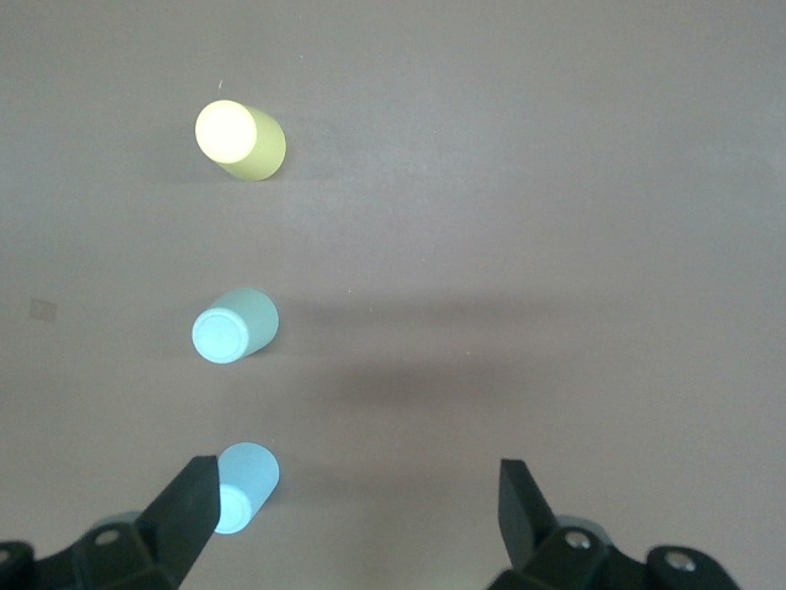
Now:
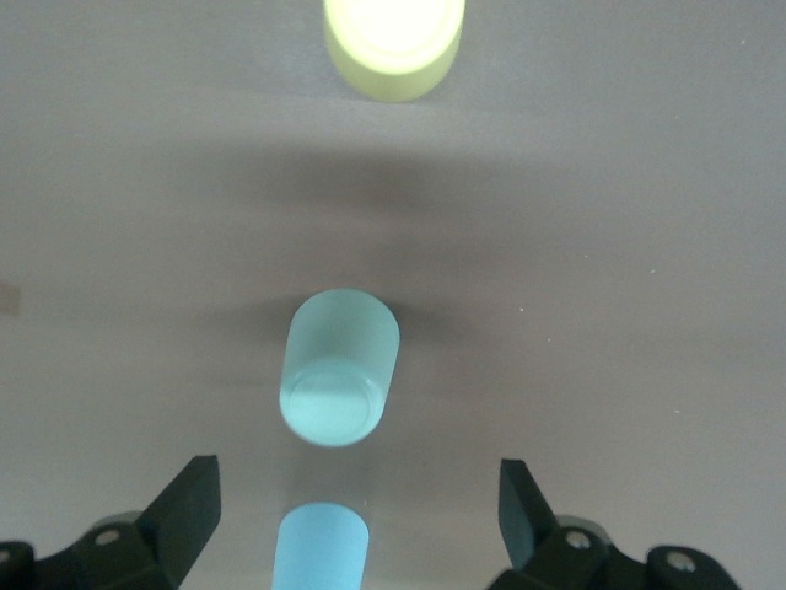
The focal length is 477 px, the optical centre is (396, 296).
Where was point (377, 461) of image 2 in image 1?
[277, 406]
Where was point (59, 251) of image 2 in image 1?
[80, 279]
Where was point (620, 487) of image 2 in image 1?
[447, 416]
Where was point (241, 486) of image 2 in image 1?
[189, 433]
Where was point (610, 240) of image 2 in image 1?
[394, 243]
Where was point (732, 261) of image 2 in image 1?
[471, 249]
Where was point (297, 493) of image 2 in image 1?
[227, 436]
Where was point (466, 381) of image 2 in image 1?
[325, 343]
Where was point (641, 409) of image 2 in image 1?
[444, 354]
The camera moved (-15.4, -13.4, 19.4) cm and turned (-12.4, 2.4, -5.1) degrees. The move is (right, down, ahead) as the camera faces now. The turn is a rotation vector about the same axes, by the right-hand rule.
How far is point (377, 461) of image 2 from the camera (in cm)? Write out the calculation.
Same point in image 1: (277, 406)
Lens distortion: small
Without the rotation = (277, 406) rotated by (12.4, -2.4, 5.1) degrees = (254, 290)
Disparity in y = 290 - 461 = -171 px
Pixels from centre = 290 - 296 = -6 px
Depth = (focal length * move down - pixels from centre * move ahead) / disparity = (477 * (-13.4) - (-6) * 19.4) / (-171) = (-6391.8 - (-116.4)) / (-171) = -6275.4 / (-171) = 36.7 cm
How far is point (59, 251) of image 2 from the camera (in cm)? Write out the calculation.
Same point in image 1: (80, 279)
Lens distortion: small
Without the rotation = (80, 279) rotated by (12.4, -2.4, 5.1) degrees = (45, 140)
Disparity in y = 140 - 251 = -111 px
Pixels from centre = 140 - 296 = -156 px
Depth = (focal length * move down - pixels from centre * move ahead) / disparity = (477 * (-13.4) - (-156) * 19.4) / (-111) = (-6391.8 - (-3026.4)) / (-111) = -3365.4 / (-111) = 30.3 cm
